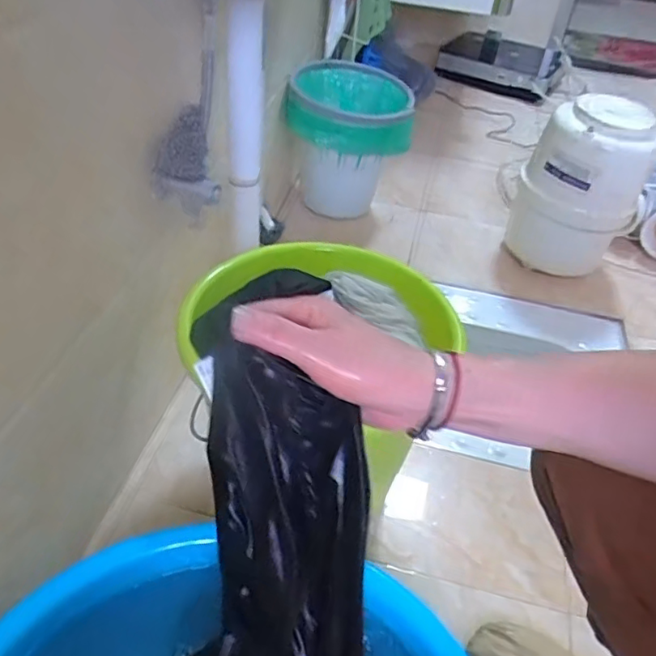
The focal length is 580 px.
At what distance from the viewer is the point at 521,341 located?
114.5 cm

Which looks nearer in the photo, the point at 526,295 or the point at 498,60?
the point at 526,295

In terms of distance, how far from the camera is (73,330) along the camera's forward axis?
24.61 inches

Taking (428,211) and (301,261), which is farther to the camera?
(428,211)

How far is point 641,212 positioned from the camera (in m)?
1.293

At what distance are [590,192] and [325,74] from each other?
1.960ft

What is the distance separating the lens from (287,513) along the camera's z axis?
307 mm

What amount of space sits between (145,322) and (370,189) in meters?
0.731

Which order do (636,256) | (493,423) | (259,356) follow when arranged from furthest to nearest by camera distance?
(636,256)
(493,423)
(259,356)

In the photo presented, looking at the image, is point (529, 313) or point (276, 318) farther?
point (529, 313)

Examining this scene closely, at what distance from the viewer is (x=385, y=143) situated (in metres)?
1.179

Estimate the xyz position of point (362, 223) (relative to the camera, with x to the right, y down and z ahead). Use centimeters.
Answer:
(8.0, -24.2, 134.6)

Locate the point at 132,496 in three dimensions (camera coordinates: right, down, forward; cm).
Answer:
(-27.0, 23.3, 80.0)

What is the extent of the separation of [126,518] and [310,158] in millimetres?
827

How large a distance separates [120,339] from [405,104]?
829 mm

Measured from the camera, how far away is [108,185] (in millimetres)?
637

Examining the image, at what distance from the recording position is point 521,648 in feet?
2.177

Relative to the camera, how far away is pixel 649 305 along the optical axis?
1.205 m

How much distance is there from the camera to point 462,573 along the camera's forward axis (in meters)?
0.778

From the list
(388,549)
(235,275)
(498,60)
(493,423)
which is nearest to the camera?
(493,423)

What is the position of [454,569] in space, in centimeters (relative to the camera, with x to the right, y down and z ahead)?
(17.0, 32.5, 77.9)

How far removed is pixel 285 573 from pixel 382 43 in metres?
1.679

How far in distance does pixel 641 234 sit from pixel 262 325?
127.0cm
